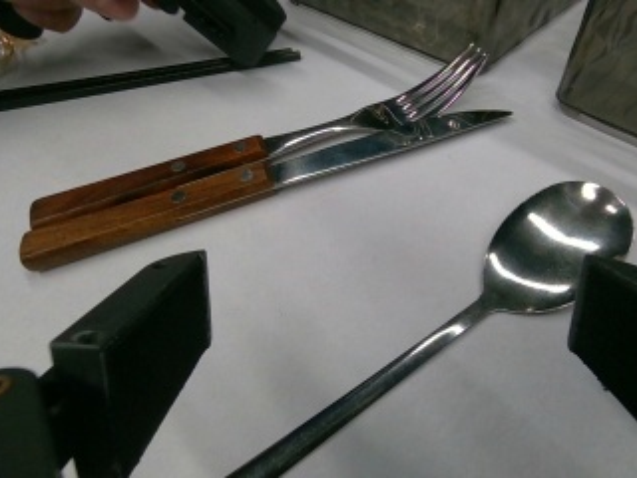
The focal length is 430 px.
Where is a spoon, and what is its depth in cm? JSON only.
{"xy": [570, 224], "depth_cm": 13.3}
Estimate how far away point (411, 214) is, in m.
0.164
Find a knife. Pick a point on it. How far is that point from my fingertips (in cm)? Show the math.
Where the fingertips would meet: at (379, 272), depth ≈ 11.2 cm
Knife: at (72, 238), depth ≈ 15.9 cm
Ahead = object depth − fingertip depth = 15.9 − 11.2 = 4.7 cm
Right of the fingertips ≈ -11.0 cm
Down from the fingertips ≈ -0.9 cm
Total distance = √(ahead² + right² + down²) = √(4.7² + (-11.0)² + (-0.9)²) = 12.0 cm
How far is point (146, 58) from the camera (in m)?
0.252
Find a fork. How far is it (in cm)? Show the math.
Location: (424, 102)
Opposite edges: (36, 228), (478, 70)
Span in pixels = √((478 − 36)² + (228 − 70)²) = 469 px
Actual span ≈ 19.5 cm
Distance from the camera = focal length × actual span / span in pixels = 430 × 19.5 / 469 = 17.9 cm
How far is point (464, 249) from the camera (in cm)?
15.2
